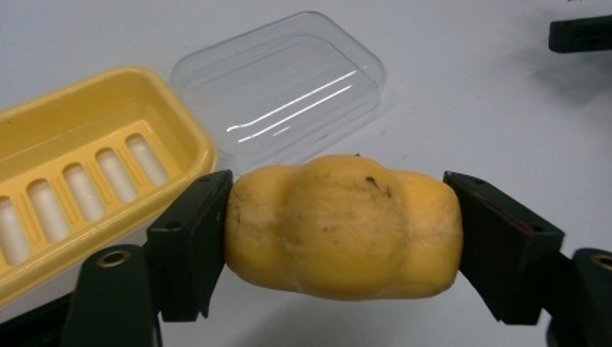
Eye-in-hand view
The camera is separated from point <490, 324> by 19.3 cm.
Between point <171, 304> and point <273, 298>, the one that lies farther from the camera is point <273, 298>.
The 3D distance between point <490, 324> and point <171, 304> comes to 19.9 cm.
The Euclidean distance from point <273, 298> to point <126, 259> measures 13.7 cm.
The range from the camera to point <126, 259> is 6.6 cm.
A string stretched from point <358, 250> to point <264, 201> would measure 2.8 cm.
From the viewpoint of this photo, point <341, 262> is 7.1 cm away.
